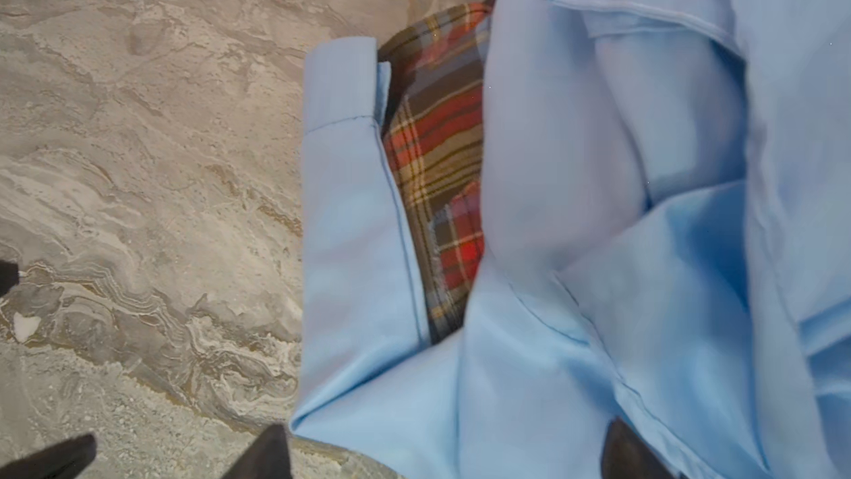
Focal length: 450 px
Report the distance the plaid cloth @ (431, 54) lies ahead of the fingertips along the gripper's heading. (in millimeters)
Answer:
About 204mm along the axis.
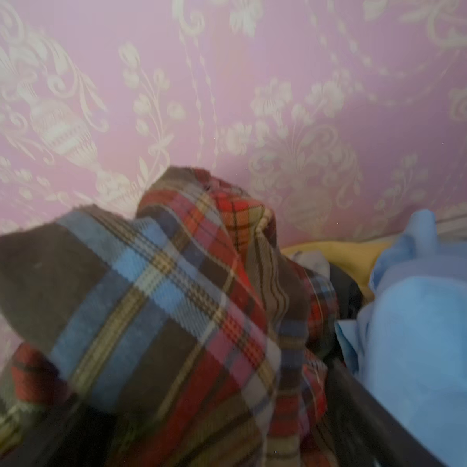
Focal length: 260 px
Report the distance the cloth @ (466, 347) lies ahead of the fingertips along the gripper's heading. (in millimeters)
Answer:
About 80mm along the axis.
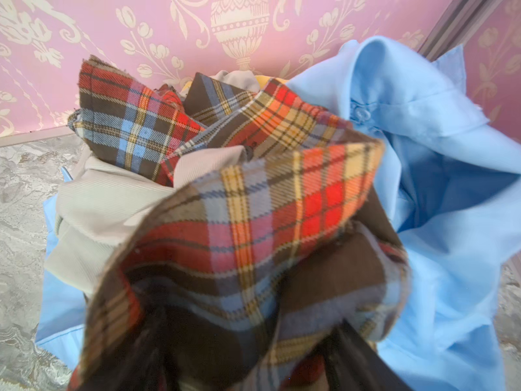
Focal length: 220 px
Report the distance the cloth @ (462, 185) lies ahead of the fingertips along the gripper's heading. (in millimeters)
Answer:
About 103mm along the axis.
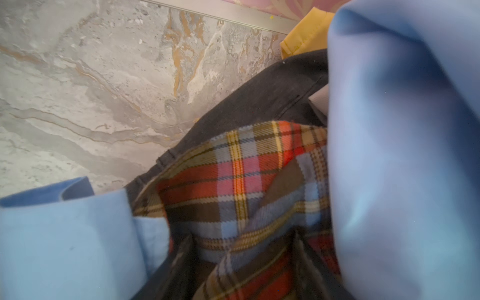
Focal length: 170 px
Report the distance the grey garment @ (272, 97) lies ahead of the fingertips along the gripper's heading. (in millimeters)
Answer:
About 70mm along the axis.
